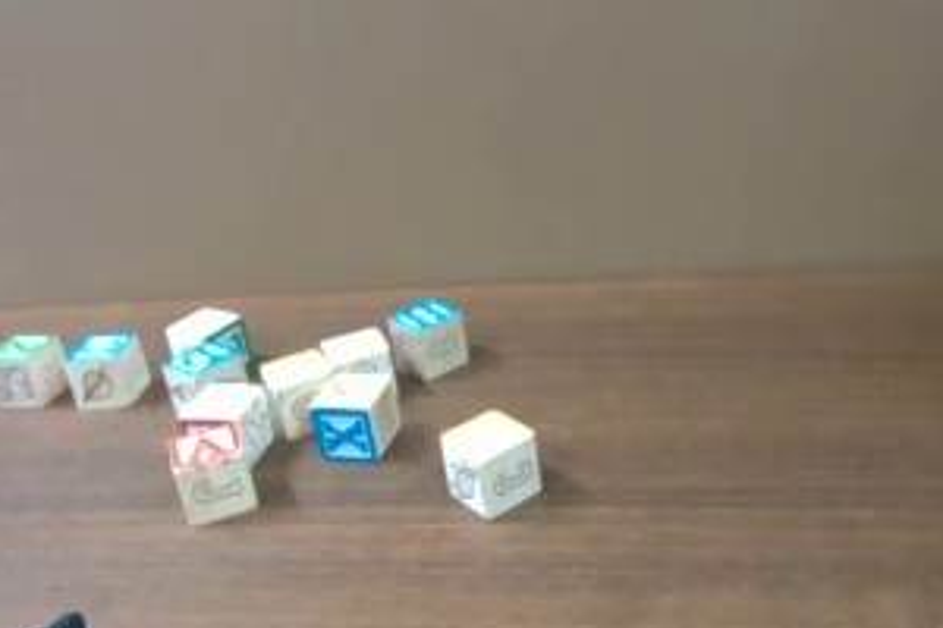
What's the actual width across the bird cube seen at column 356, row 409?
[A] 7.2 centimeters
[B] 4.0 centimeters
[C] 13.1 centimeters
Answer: B
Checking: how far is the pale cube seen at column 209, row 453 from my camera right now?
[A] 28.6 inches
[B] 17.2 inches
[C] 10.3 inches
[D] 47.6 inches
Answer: B
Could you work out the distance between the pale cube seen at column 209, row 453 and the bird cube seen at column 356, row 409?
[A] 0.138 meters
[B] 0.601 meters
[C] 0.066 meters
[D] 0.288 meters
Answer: C
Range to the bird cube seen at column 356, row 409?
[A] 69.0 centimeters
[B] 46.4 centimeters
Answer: B
